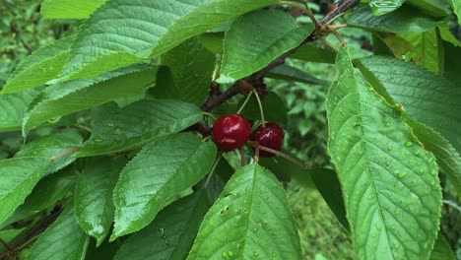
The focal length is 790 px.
How long is the cherry stem seen at <278, 154> physically? Use millimeters. Number only.
36
How long is the pair of cherries seen at <242, 132> at its longest point? Use millimeters. Number only.
39
